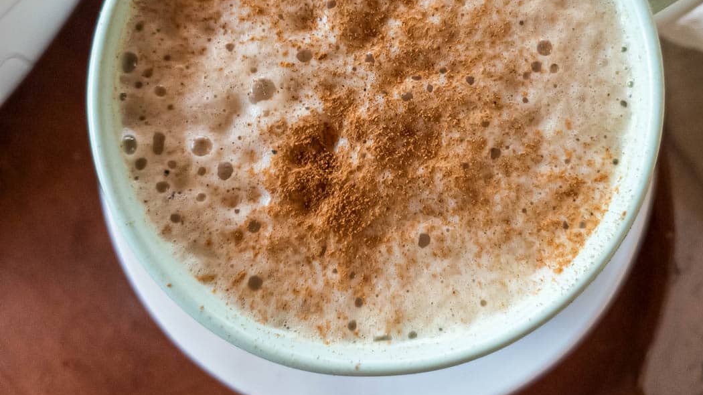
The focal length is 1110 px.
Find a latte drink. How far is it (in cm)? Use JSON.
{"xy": [373, 96], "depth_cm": 19.5}
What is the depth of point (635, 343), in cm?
23.3
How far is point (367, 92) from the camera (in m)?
0.195
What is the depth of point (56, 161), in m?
0.235
